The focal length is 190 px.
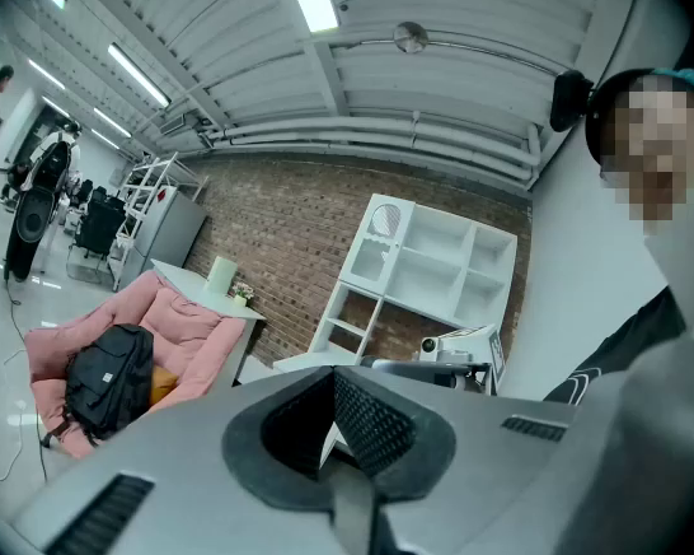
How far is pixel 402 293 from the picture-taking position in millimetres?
1252

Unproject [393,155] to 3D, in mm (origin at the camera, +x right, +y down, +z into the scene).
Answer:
(442, -1126, 1577)

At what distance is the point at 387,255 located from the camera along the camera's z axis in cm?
113.8

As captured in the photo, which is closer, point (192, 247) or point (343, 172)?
point (343, 172)

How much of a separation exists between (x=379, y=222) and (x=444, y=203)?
707 millimetres

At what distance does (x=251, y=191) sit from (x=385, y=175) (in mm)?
1548

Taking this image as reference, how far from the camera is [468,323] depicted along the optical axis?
1.030 meters

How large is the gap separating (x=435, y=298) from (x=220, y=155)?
3556mm

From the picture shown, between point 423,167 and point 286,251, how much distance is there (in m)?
1.495

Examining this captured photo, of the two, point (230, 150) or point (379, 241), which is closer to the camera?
point (379, 241)

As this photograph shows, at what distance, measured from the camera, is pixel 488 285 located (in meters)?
1.101

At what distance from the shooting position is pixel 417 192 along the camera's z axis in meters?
1.524

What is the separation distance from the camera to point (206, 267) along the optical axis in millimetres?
1903

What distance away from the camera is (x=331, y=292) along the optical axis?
1505mm

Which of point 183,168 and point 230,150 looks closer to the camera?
point 183,168

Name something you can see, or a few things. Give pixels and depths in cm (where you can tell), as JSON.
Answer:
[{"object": "backpack", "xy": [109, 379]}, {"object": "armchair", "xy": [192, 329], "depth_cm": 70.0}]

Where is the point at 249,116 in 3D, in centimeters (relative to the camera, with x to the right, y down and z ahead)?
(-131.2, -220.9, 195.0)

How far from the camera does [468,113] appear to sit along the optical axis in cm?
114.5
